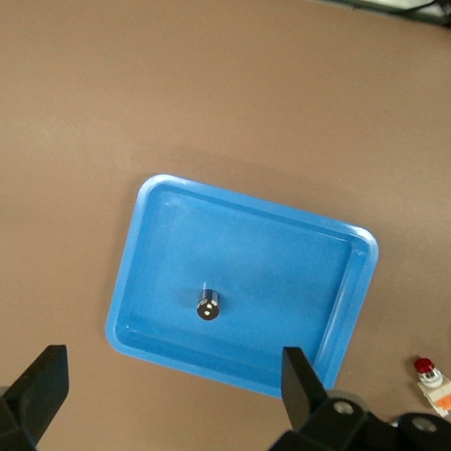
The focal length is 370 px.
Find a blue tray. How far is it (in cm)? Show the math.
Pixel: (289, 270)
Opposite edges: (122, 257), (355, 322)
Apparent size = √((355 − 122)² + (322 − 257)²) = 242 px
Physical size ≈ 33.1 cm
Distance from the camera = focal length × physical size ÷ apparent size = 370 × 33.1 ÷ 242 = 50.6 cm
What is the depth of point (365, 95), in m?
0.49
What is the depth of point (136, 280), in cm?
53.3
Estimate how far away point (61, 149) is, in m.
0.51
